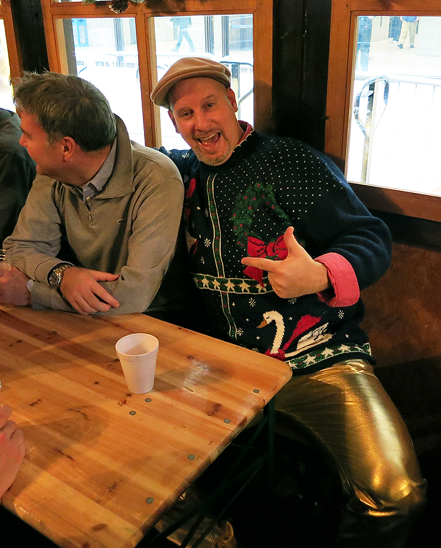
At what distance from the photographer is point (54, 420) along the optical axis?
1.10m

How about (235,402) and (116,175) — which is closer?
(235,402)

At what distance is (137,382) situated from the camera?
3.79 ft

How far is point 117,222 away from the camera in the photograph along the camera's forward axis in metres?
1.74

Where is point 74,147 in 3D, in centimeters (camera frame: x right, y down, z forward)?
(-47, -41, 166)

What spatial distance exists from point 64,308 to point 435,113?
1.33 m

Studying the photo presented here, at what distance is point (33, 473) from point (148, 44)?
171cm

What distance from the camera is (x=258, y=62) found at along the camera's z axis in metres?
1.79

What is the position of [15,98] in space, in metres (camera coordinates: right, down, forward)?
(-0.65, -0.56, 1.63)

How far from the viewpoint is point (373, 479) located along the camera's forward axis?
138 cm

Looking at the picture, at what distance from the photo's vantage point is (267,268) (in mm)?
1400

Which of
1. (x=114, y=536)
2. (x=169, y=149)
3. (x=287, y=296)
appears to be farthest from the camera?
(x=169, y=149)

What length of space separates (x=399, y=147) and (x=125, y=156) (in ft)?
3.07

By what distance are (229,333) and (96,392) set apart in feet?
2.17

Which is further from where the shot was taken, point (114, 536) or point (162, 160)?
point (162, 160)

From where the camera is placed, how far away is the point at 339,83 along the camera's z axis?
170 centimetres

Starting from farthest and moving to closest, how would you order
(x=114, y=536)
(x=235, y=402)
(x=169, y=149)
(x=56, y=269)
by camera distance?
(x=169, y=149)
(x=56, y=269)
(x=235, y=402)
(x=114, y=536)

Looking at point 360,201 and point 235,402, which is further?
point 360,201

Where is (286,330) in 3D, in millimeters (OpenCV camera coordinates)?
(211, 182, 1652)

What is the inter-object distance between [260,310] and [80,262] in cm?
71

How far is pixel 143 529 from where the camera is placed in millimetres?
858

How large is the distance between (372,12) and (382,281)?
0.88 metres

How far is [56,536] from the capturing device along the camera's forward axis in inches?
33.3
